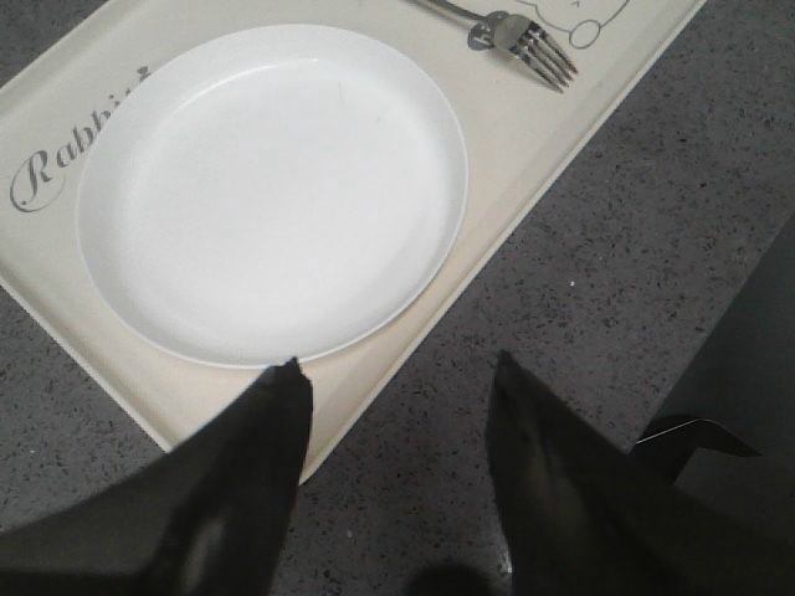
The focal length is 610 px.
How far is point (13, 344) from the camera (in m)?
0.285
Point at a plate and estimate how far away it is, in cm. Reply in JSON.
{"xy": [271, 195], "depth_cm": 30.4}
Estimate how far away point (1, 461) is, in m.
0.263
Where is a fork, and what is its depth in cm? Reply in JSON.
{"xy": [517, 36], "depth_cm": 32.3}
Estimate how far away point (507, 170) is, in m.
0.300
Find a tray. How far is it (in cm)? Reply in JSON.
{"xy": [526, 130], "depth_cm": 30.8}
